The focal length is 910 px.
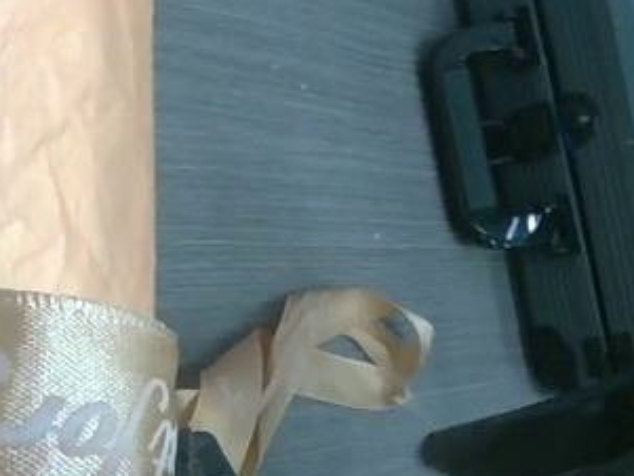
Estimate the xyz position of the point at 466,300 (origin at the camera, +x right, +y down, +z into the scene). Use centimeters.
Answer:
(8.8, 3.9, 57.1)

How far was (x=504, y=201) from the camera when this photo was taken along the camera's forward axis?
0.60m

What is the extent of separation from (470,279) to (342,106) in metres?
0.14

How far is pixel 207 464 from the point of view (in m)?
0.12

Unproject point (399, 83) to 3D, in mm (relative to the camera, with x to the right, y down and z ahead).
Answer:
(46, -92, 574)

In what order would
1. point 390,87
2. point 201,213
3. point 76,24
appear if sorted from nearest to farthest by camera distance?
point 76,24
point 201,213
point 390,87

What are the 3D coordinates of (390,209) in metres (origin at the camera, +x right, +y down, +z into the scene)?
(0.040, -0.015, 0.535)

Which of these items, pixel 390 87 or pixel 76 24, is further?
pixel 390 87

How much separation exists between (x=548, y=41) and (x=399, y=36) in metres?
0.09

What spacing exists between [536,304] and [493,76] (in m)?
0.15

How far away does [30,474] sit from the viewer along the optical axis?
3.24 inches

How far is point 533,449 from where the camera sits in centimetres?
34.1

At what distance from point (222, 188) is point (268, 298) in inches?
2.25

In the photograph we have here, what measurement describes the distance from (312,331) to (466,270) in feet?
0.52

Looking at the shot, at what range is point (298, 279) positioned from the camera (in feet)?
1.51

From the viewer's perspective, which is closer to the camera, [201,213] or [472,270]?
[201,213]

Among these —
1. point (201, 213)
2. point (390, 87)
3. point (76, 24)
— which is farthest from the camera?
point (390, 87)

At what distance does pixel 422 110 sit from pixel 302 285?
17.5 centimetres

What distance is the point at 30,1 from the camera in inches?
11.22

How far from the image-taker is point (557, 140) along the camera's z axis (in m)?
0.59

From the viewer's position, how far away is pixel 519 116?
602mm

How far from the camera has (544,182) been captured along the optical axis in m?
0.60
